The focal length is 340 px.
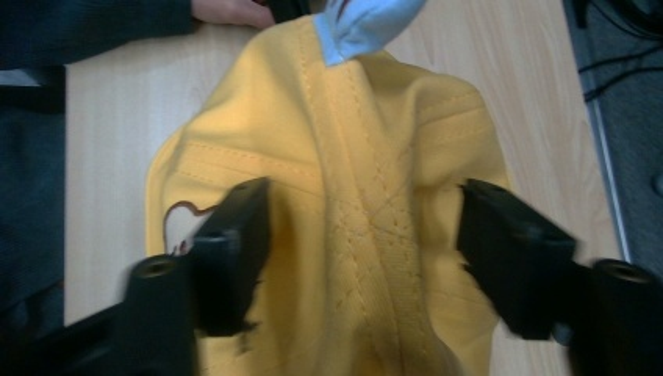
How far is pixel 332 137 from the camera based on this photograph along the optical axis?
90 millimetres

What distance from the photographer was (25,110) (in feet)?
1.308

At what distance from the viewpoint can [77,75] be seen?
35.2cm

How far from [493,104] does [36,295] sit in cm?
55.2

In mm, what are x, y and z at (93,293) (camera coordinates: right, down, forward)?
(-227, 101, 322)

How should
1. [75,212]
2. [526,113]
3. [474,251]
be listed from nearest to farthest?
[474,251] → [75,212] → [526,113]

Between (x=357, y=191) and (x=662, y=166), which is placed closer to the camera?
(x=357, y=191)

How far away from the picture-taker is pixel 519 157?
15.92 inches

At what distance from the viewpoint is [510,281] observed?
75 millimetres

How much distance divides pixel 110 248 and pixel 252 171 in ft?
0.989

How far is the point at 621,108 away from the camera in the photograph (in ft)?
3.833

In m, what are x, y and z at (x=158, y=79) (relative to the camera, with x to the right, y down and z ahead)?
(-0.184, -0.116, 0.361)

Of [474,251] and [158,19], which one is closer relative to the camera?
[474,251]

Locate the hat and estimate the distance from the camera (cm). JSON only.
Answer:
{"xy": [368, 227], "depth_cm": 8.7}

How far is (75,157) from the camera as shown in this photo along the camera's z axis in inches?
13.35

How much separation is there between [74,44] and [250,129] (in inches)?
13.34

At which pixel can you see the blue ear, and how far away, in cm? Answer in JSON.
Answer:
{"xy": [365, 27], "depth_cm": 10.2}

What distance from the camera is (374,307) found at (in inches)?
3.38

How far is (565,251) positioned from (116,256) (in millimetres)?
371
